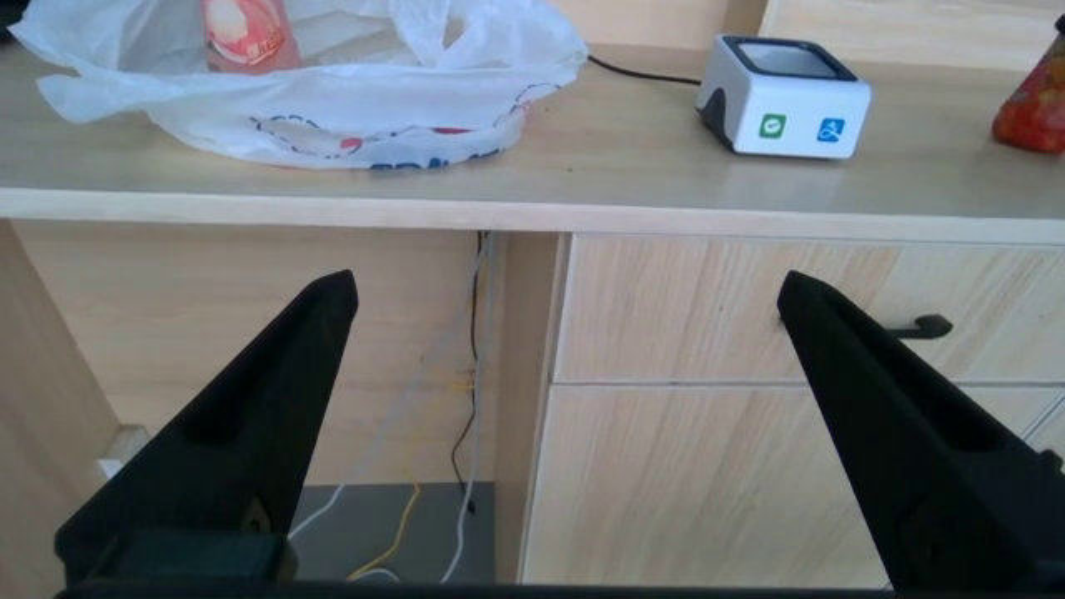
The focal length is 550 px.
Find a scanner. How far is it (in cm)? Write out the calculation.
Position in the image: (784, 100)
Endpoints: (700, 91), (869, 105)
Apparent size = √((869 - 700)² + (105 - 91)²) = 170 px
True size ≈ 12.6 cm
Distance from the camera = focal length · true size / apparent size = 550 · 12.6 / 170 = 40.8 cm
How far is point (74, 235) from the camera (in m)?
0.798
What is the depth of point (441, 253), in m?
0.853
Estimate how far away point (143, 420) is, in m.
1.073
